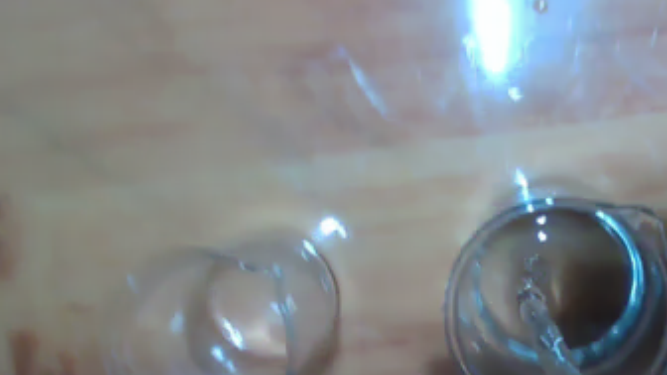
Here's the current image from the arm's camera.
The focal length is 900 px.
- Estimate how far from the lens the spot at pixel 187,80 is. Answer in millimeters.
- approx. 343mm
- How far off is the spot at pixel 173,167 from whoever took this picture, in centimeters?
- approx. 34.3cm
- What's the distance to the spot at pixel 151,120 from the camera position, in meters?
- approx. 0.344m
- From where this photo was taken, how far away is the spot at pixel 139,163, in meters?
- approx. 0.344m
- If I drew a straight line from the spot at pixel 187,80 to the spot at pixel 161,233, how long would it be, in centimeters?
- approx. 5.7cm
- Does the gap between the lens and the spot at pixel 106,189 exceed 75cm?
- nope
